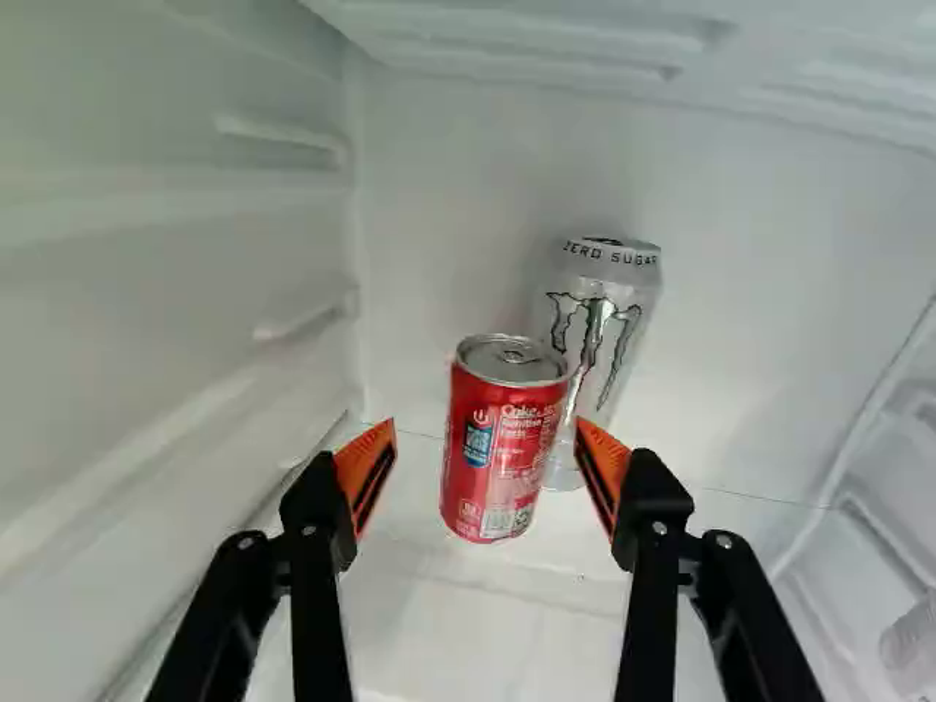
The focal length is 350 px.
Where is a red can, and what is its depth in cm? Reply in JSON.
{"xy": [508, 379], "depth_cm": 14.6}
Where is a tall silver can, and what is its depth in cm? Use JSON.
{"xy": [600, 291], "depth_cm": 15.9}
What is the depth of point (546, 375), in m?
0.153
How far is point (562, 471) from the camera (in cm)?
21.3
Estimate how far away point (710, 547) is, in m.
0.112
